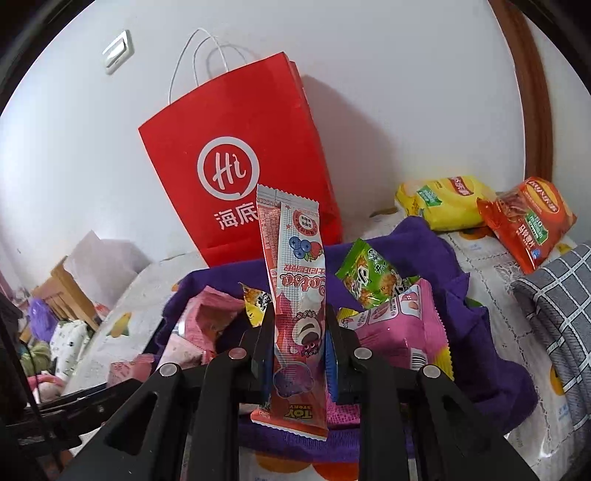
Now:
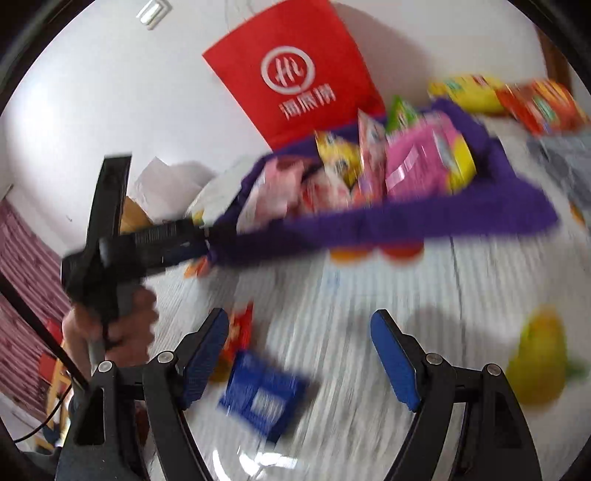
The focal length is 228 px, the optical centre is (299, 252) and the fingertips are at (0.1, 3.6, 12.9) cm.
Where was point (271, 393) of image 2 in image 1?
out of view
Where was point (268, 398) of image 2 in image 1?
out of view
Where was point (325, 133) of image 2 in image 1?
[258, 287]
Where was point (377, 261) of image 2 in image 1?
[310, 476]
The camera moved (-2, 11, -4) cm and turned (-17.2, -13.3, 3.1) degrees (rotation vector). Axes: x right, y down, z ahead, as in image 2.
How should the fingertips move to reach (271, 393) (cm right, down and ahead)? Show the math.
Match in image 1: out of view, so can't triangulate
Estimated depth ≈ 12.6 cm
Right of the camera ≈ -1.8 cm
Down from the camera ≈ 9.2 cm
Offset = (right, down, depth) - fingertips = (-1.8, 9.2, 12.6) - (0.1, 3.6, 12.9) = (-1.9, 5.6, -0.3) cm
Between the fingers? no
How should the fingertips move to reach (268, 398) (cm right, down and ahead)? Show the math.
Match in image 1: out of view, so can't triangulate
Estimated depth ≈ 12.4 cm
Right of the camera ≈ -2.0 cm
Down from the camera ≈ 9.4 cm
Offset = (right, down, depth) - fingertips = (-2.0, 9.4, 12.4) - (0.1, 3.6, 12.9) = (-2.1, 5.8, -0.5) cm
Between the fingers? no
